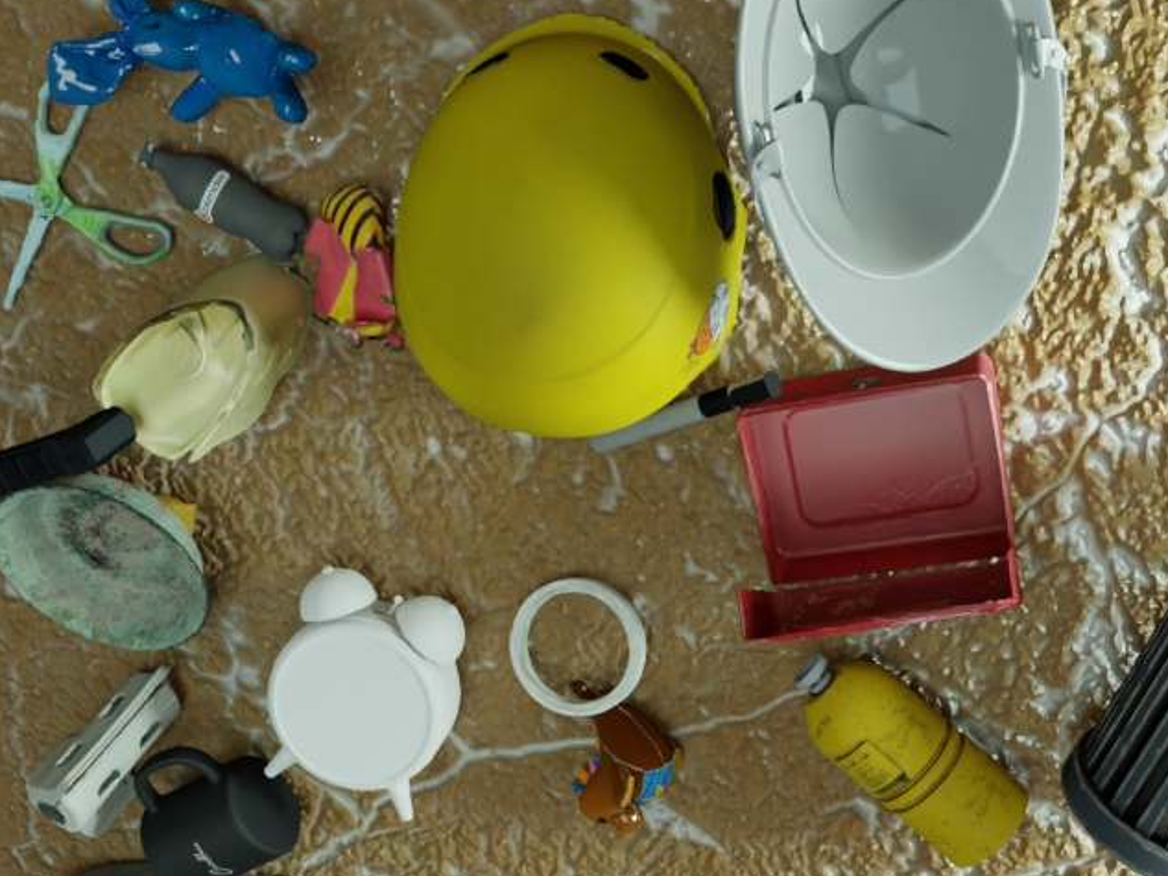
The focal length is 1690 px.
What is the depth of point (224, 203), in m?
1.026
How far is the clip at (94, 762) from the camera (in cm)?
121.8
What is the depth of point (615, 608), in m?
1.125
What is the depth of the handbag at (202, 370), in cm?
104.8
